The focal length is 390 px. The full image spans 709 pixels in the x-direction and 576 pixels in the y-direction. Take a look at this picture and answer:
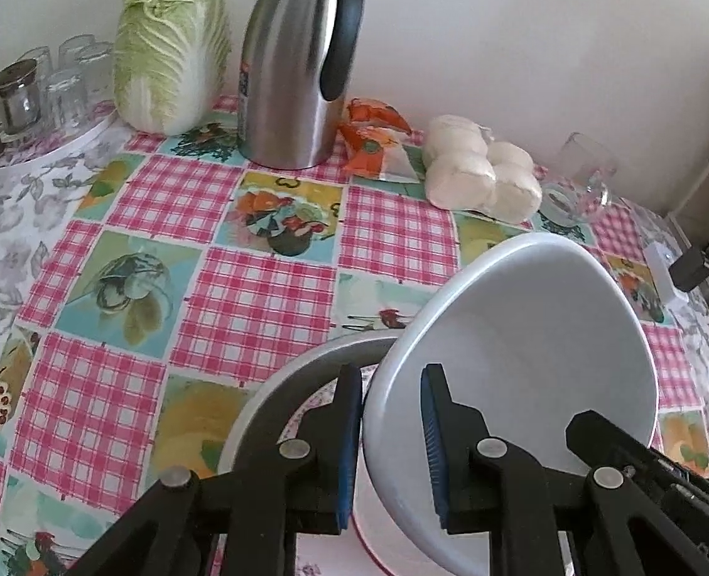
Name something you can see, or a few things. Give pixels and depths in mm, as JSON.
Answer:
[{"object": "grey metal basin", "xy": [289, 380], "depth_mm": 226}, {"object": "napa cabbage", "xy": [173, 47], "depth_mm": 314}, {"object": "steel thermos jug", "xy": [298, 53], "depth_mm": 328}, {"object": "white tray", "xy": [73, 147], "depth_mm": 379}, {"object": "large white bowl", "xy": [521, 348], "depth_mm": 147}, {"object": "orange packet", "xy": [373, 141], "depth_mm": 422}]

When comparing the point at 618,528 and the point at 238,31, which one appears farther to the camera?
the point at 238,31

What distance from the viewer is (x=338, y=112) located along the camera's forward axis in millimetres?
420

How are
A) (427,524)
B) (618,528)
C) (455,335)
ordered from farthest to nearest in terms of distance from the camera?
(455,335) → (427,524) → (618,528)

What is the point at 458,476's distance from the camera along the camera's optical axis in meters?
0.07

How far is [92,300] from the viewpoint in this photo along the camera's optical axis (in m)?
0.28

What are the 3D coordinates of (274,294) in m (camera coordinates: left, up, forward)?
(0.070, -0.006, 0.331)

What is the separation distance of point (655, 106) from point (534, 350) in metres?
0.66

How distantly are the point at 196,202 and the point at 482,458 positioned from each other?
0.37 m

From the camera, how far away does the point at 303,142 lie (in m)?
0.41

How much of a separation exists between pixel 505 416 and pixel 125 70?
0.47 meters

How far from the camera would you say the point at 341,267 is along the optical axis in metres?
0.36

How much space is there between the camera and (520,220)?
1.466 feet

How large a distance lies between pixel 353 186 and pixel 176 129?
235mm

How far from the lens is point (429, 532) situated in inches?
3.37

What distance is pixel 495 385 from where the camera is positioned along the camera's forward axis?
0.15 m

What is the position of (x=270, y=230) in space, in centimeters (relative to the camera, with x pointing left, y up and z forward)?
(8.3, 5.6, 37.0)

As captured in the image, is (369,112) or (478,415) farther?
(369,112)
